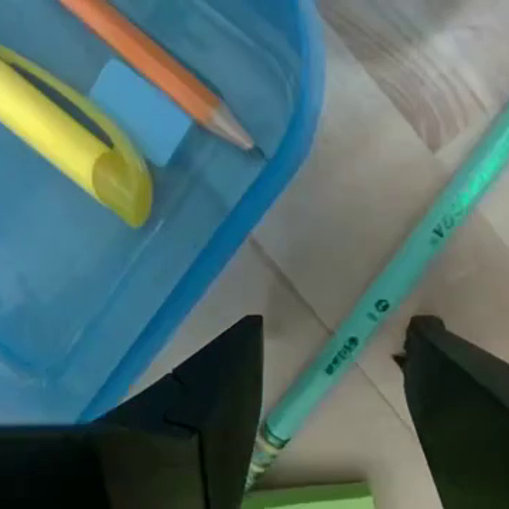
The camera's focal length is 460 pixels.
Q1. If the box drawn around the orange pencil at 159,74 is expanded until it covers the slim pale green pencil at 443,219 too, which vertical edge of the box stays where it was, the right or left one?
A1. left

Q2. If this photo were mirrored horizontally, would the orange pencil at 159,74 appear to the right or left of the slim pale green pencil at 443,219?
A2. right

